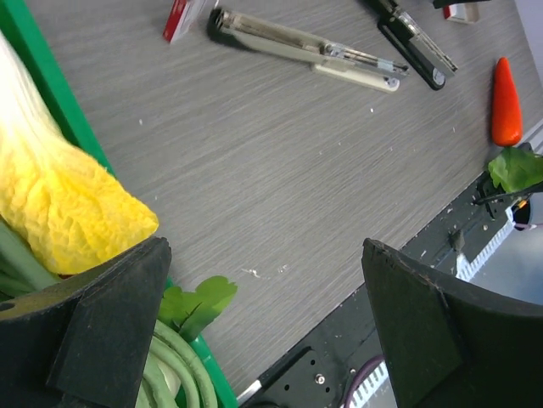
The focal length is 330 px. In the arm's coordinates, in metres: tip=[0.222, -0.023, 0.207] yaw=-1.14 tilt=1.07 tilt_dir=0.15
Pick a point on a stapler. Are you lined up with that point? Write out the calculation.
Stapler: at (234, 29)
Going straight down, the gripper lands at: (176, 246)
Offset right in the picture ≈ 0.046 m
Offset up in the picture ≈ 0.221 m
Picture right, in the arm's axes = (cos(yaw), sin(yaw)) = (cos(-1.14), sin(-1.14)) = (0.418, -0.909)
Picture up, in the arm's axes = (-sin(yaw), cos(yaw)) = (0.909, 0.418)
Move = offset right × picture right + offset up × picture up = 0.046 × (0.418, -0.909) + 0.221 × (0.909, 0.418) = (0.220, 0.051) m
Target = tip + move = (0.222, -0.023) + (0.220, 0.051) = (0.442, 0.028) m
Length of the move = √(0.220² + 0.051²) = 0.226 m
Lined up (within 0.02 m)? 0.226 ≥ 0.02, so no
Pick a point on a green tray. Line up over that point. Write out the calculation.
Green tray: at (19, 29)
Going straight down, the gripper lands at: (176, 246)
Offset right in the picture ≈ -0.122 m
Offset up in the picture ≈ 0.145 m
Picture right, in the arm's axes = (cos(yaw), sin(yaw)) = (cos(-1.14), sin(-1.14)) = (0.418, -0.909)
Picture up, in the arm's axes = (-sin(yaw), cos(yaw)) = (0.909, 0.418)
Move = offset right × picture right + offset up × picture up = -0.122 × (0.418, -0.909) + 0.145 × (0.909, 0.418) = (0.081, 0.172) m
Target = tip + move = (0.222, -0.023) + (0.081, 0.172) = (0.303, 0.149) m
Length of the move = √(0.081² + 0.172²) = 0.190 m
Lined up already (within 0.02 m)? 0.190 ≥ 0.02, so no
